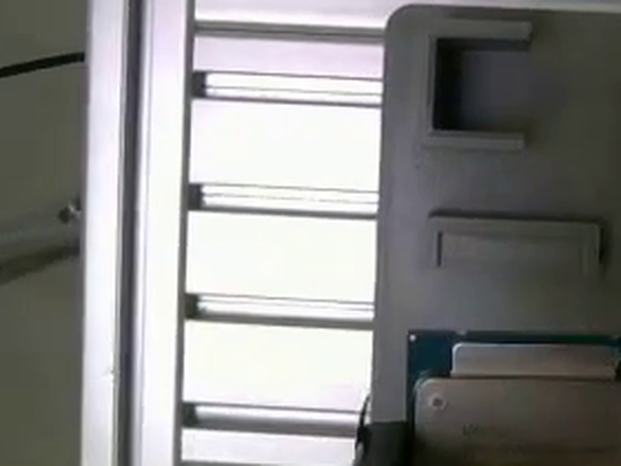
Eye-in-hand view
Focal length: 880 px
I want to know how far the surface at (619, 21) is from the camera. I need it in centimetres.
Depth: 28.1 centimetres.
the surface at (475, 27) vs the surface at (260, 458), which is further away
the surface at (260, 458)
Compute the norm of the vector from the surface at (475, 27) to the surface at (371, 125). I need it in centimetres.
It comes to 6.3 centimetres.
